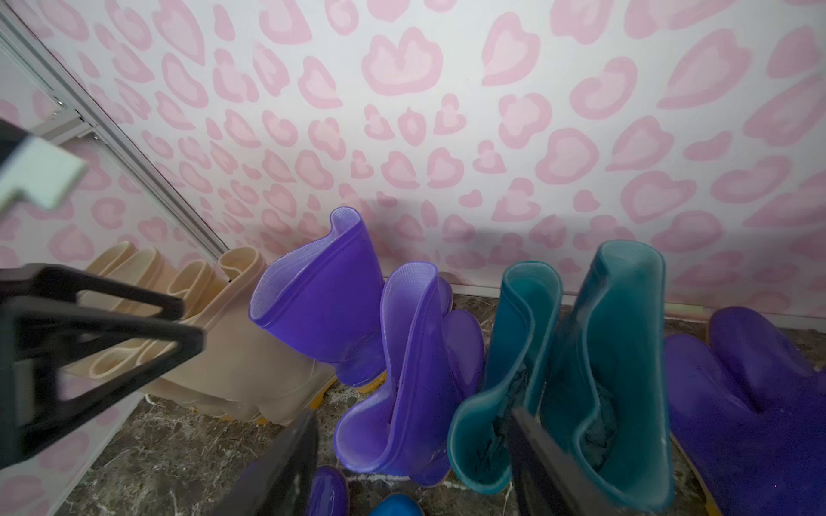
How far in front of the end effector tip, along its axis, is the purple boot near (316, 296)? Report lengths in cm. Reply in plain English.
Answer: Ignoring sideways offset, the purple boot near (316, 296) is ahead of the fingertips along the tool axis by 21 centimetres.
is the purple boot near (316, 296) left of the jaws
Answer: yes
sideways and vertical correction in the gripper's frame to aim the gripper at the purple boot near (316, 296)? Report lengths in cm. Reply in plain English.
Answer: In the gripper frame, pointing the fingers straight at the purple boot near (316, 296) calls for a shift of 10 centimetres to the left and 9 centimetres down.
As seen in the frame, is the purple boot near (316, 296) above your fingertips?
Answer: Yes.
